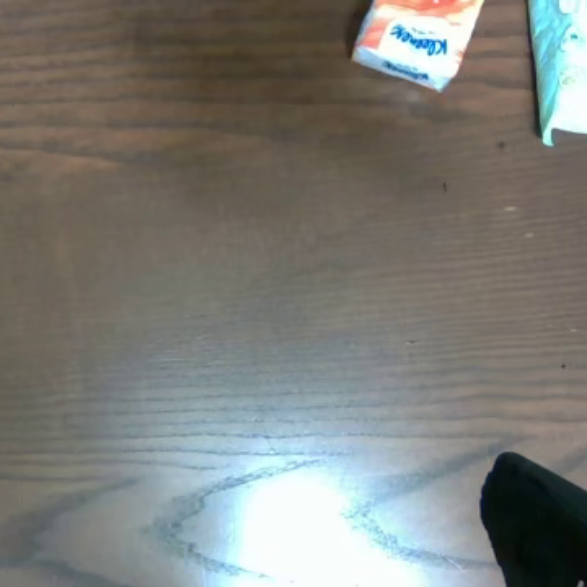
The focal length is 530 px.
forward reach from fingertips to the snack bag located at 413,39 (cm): 22.6
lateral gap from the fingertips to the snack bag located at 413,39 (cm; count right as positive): 9.4
